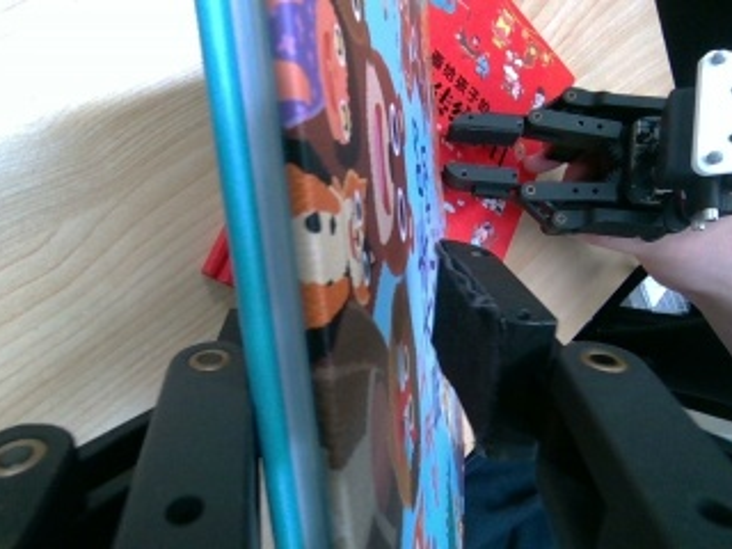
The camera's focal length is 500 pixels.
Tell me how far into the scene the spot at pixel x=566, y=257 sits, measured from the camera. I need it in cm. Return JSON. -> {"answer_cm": 39.4}
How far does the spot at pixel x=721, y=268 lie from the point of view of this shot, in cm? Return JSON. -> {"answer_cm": 30.1}
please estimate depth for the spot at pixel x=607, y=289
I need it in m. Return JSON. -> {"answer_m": 0.428}
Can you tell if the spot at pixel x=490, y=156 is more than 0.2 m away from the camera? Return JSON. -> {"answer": true}
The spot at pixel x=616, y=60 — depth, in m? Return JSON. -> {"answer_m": 0.416}
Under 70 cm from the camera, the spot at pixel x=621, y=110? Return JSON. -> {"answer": true}
